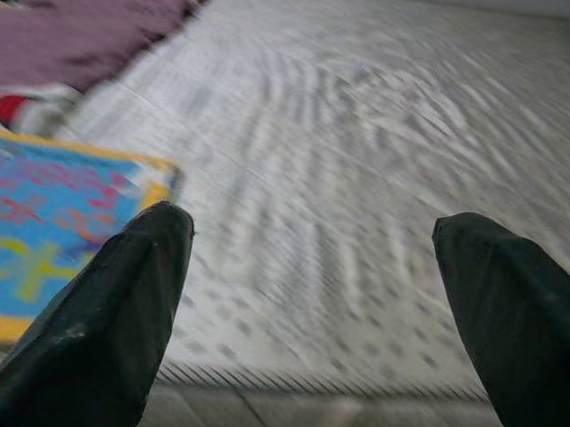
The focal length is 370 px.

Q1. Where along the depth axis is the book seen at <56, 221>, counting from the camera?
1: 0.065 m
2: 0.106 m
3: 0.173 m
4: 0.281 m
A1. 4

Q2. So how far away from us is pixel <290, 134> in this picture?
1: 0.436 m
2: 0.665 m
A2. 1

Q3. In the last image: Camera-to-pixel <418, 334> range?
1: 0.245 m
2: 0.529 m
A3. 1

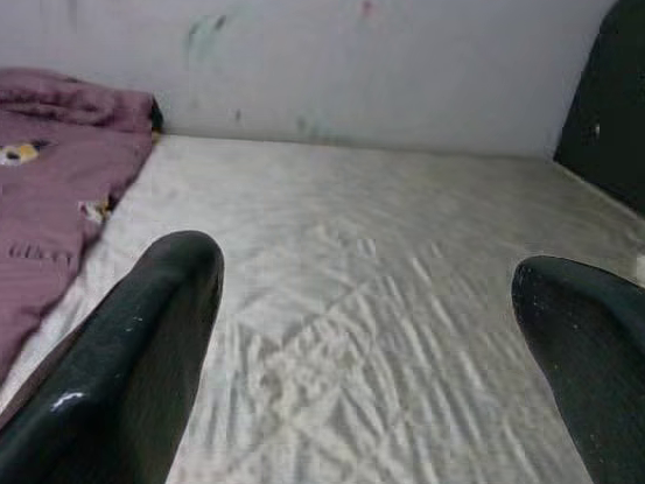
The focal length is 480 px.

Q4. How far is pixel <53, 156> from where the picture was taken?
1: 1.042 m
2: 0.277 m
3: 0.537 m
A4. 1

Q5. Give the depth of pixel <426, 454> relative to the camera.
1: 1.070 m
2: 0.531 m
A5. 2

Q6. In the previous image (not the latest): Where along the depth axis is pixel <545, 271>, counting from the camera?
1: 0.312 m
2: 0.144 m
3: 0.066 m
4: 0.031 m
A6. 3

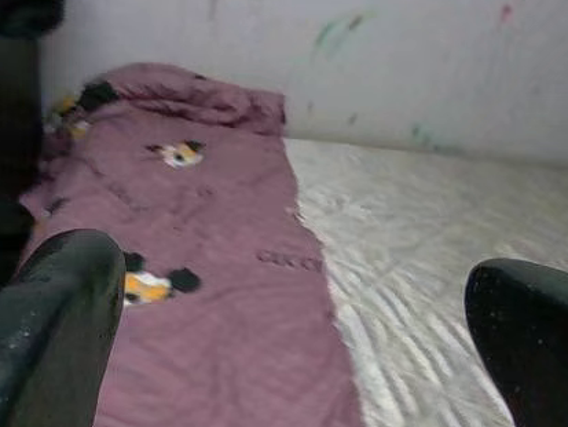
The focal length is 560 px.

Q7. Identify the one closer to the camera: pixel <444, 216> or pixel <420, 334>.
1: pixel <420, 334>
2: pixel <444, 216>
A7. 1

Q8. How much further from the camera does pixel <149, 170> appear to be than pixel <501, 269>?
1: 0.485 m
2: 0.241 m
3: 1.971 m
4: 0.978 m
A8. 4

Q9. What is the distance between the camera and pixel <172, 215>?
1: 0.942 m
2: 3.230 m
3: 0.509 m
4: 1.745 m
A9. 1

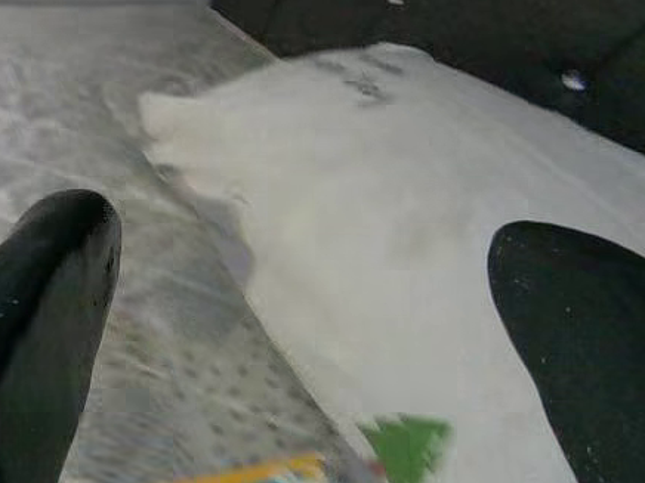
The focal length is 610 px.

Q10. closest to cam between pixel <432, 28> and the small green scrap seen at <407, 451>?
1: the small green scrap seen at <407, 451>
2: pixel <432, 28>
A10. 1

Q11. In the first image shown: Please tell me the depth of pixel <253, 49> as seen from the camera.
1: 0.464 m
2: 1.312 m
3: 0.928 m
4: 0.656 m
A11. 4

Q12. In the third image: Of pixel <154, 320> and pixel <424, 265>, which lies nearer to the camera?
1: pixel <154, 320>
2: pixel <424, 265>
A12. 1

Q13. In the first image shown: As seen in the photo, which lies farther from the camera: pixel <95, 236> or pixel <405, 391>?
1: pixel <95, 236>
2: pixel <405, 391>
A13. 1

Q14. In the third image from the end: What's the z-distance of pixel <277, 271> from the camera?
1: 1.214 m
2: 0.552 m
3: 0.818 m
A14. 3

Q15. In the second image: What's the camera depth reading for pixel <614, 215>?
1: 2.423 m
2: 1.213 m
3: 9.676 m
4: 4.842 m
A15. 2

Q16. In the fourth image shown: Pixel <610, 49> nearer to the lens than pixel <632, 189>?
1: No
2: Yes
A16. 1

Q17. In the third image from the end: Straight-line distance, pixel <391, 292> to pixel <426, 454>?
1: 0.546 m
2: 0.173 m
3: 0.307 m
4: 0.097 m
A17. 3

